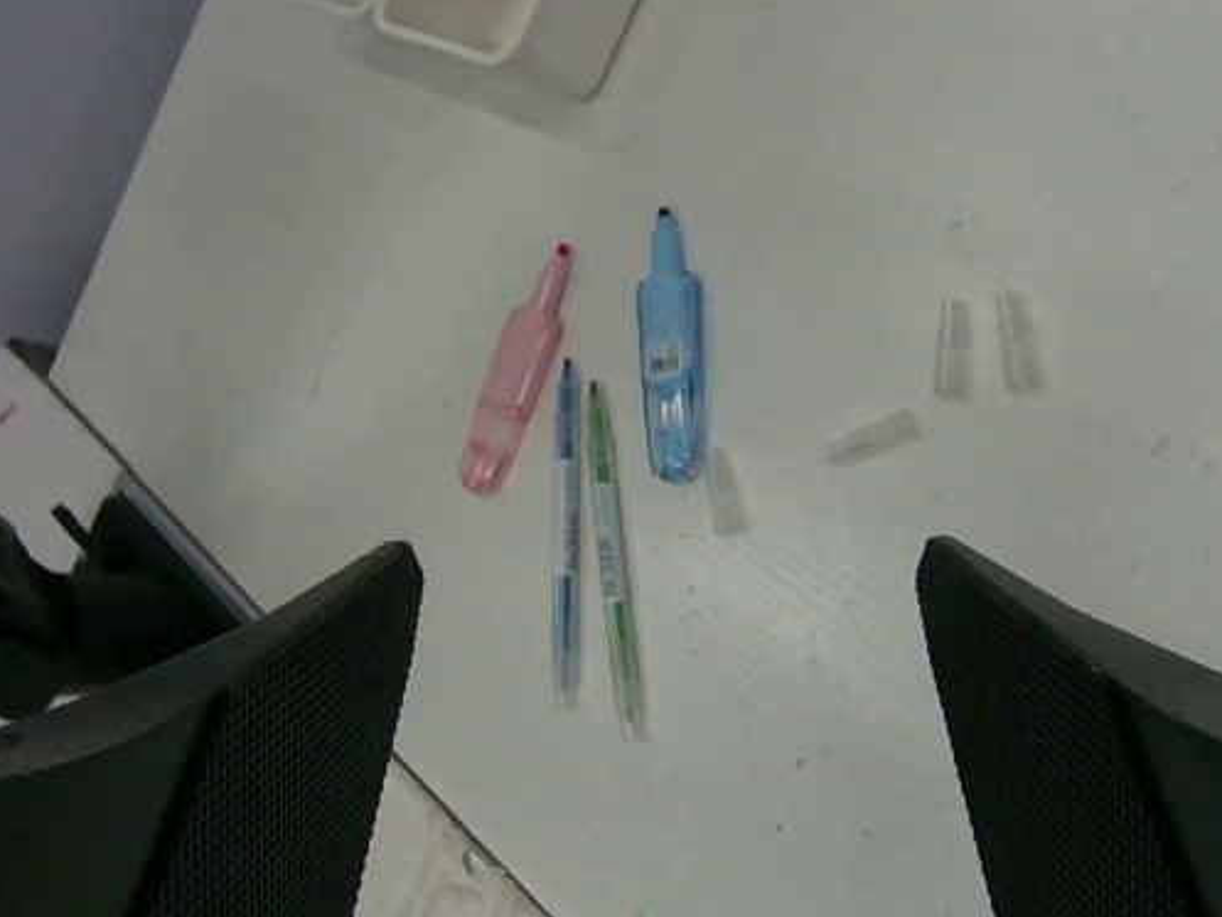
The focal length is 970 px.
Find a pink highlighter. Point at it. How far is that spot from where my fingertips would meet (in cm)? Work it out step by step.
Where the fingertips would meet: pixel (669, 540), depth ~ 14.9 cm
Pink highlighter: pixel (512, 401), depth ~ 42.1 cm
Forward = object depth - fingertip depth = 42.1 - 14.9 = 27.2 cm
Right of the fingertips ~ -7.1 cm
Down from the fingertips ~ -2.7 cm
Straight-line distance = sqrt(forward**2 + right**2 + down**2) = sqrt(27.2**2 + (-7.1)**2 + (-2.7)**2) = 28.2 cm
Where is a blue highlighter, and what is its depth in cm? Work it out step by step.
Location: (670, 347)
Edge pixels: (668, 207), (674, 482)
Size in the image = sqrt((674 - 668)**2 + (482 - 207)**2) = 275 px
Real size ~ 11.4 cm
Depth = focal length * real size / size in the image = 970 * 11.4 / 275 = 40.2 cm
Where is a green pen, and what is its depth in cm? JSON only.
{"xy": [613, 569], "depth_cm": 38.5}
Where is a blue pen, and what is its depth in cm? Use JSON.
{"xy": [564, 537], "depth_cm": 40.0}
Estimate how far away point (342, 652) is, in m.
0.117
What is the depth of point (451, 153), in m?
0.482
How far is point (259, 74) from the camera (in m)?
0.581
